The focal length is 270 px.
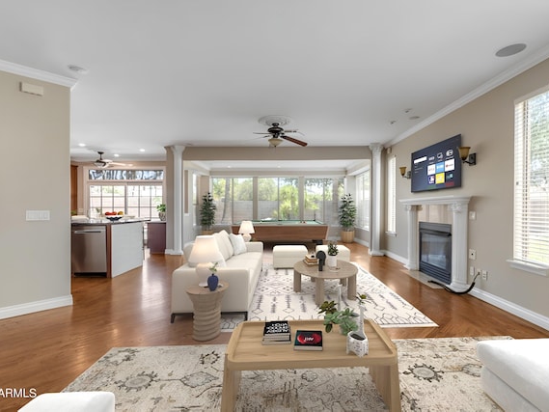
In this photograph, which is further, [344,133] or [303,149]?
[303,149]

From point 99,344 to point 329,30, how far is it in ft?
11.8

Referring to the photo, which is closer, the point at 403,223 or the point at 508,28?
the point at 508,28

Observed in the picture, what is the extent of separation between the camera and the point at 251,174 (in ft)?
32.7

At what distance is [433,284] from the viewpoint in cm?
435

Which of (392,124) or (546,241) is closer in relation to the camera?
(546,241)

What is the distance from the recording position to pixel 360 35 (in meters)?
2.52

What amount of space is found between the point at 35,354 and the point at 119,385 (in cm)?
105

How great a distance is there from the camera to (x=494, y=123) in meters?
3.43

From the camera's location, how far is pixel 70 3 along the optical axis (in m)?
2.13

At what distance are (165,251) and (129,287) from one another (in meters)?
2.90

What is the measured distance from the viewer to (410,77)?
3.35 m

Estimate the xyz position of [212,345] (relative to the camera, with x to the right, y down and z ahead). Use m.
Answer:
(-0.57, 1.29, 2.47)

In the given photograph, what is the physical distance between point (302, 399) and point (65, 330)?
2553 mm

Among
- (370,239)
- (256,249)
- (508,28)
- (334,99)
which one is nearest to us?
(508,28)

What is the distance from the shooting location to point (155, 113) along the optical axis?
15.4 feet

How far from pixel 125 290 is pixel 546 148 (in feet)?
18.3

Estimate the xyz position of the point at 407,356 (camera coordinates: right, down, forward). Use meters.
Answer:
(1.13, 1.28, 2.27)

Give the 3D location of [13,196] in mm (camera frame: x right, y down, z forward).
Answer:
(-3037, -113, 3136)

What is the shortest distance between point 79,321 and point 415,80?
4.94 metres

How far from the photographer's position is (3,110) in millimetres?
3070

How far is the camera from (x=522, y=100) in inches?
120

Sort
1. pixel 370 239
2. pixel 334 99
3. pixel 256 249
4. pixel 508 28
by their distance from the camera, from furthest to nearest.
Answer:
pixel 370 239 > pixel 256 249 > pixel 334 99 > pixel 508 28
